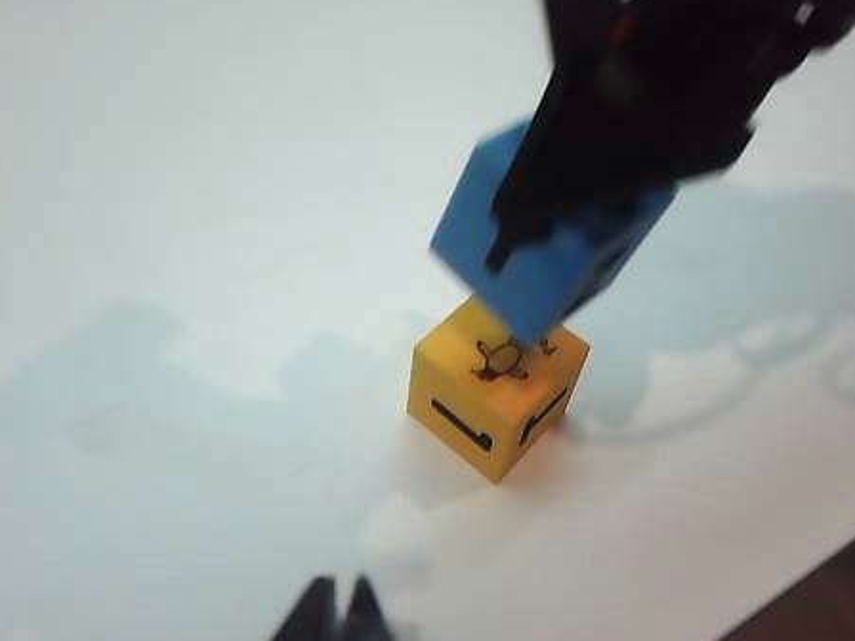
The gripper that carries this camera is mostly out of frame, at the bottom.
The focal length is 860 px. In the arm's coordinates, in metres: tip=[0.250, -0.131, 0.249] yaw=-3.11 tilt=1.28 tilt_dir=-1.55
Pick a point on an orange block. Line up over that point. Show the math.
Orange block: pixel (497, 386)
Going straight down, the gripper lands: below the image
Offset right in the image ≈ 0.041 m
Offset up in the image ≈ 0.158 m
Image right, in the arm's axes = (cos(yaw), sin(yaw)) = (cos(-3.11), sin(-3.11)) = (-1.000, -0.032)
Image up, in the arm's axes = (-sin(yaw), cos(yaw)) = (0.032, -1.000)
Move = offset right × image right + offset up × image up = 0.041 × (-1.000, -0.032) + 0.158 × (0.032, -1.000) = (-0.036, -0.159) m
New position = tip + move = (0.250, -0.131) + (-0.036, -0.159) = (0.214, -0.290) m
Length of the move = √((-0.036)² + (-0.159)²) = 0.163 m
Lined up before the move (within 0.02 m)? 0.163 ≥ 0.02, so no
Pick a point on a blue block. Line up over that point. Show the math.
Blue block: pixel (548, 248)
Going straight down, the gripper lands: below the image
Offset right in the image ≈ 0.049 m
Offset up in the image ≈ 0.151 m
Image right, in the arm's axes = (cos(yaw), sin(yaw)) = (cos(-3.11), sin(-3.11)) = (-1.000, -0.032)
Image up, in the arm's axes = (-sin(yaw), cos(yaw)) = (0.032, -1.000)
Move = offset right × image right + offset up × image up = 0.049 × (-1.000, -0.032) + 0.151 × (0.032, -1.000) = (-0.044, -0.153) m
New position = tip + move = (0.250, -0.131) + (-0.044, -0.153) = (0.206, -0.284) m
Length of the move = √((-0.044)² + (-0.153)²) = 0.159 m
Lined up before the move (within 0.02 m)? 0.159 ≥ 0.02, so no
